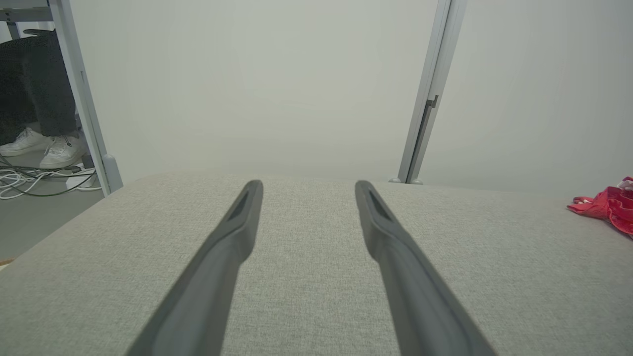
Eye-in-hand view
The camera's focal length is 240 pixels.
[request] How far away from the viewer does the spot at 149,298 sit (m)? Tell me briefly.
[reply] 0.221 metres or so.
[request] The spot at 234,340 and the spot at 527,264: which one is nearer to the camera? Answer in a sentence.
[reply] The nearer one is the spot at 234,340.
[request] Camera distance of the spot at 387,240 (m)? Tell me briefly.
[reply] Around 0.073 metres.
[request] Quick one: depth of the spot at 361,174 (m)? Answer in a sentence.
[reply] It's 0.784 metres away.
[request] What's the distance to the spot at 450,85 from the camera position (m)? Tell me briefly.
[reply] 0.657 metres or so.
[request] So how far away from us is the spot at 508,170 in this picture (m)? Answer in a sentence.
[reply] It's about 0.749 metres away.
